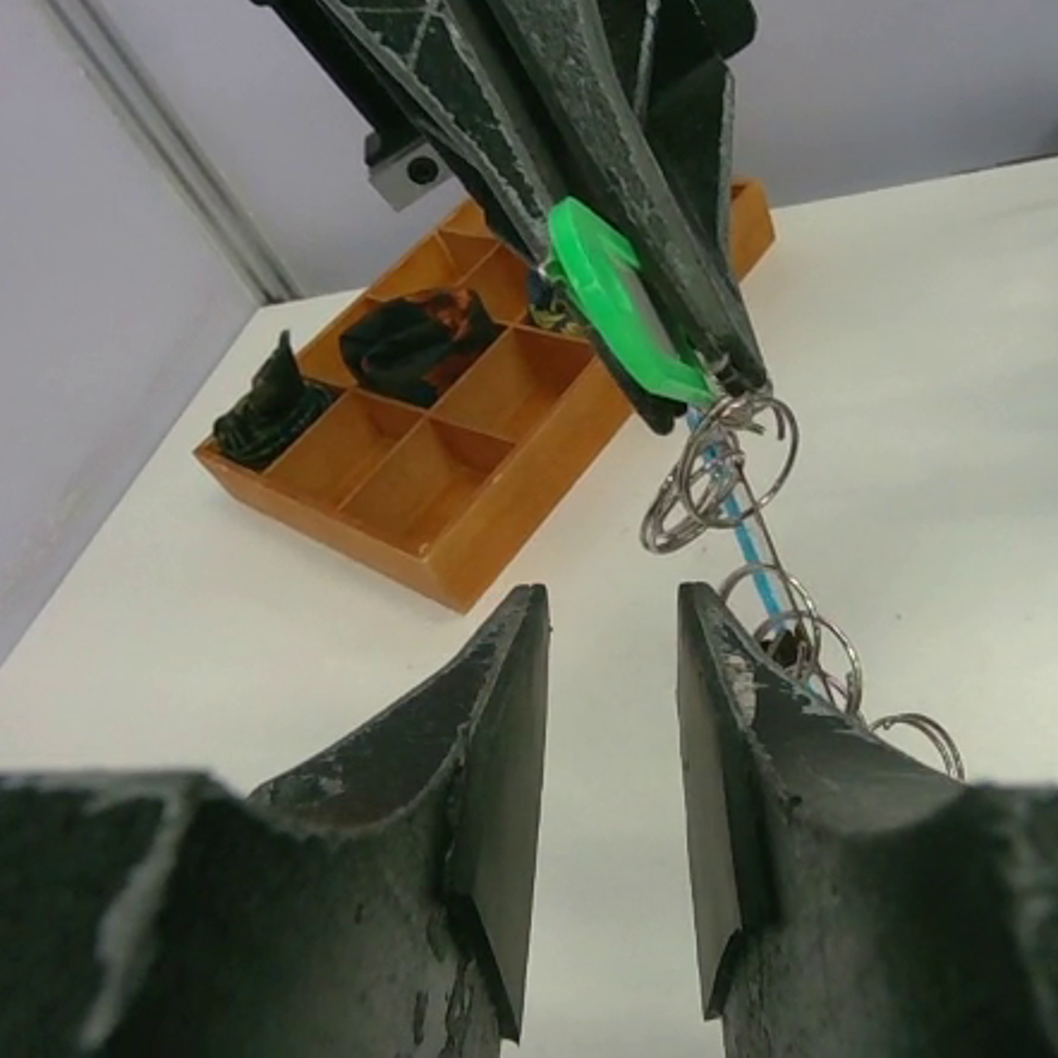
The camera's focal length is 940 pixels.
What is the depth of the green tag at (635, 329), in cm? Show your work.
Actual size ≈ 2.9 cm
Edges: (559, 203), (678, 400)
Size in the image = sqrt((678 - 559)^2 + (400 - 203)^2) = 230 px
Distance = focal length * actual size / size in the image = 940 * 2.9 / 230 = 11.9 cm
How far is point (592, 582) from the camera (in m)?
0.498
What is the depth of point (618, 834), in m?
0.394
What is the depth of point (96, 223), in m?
0.760
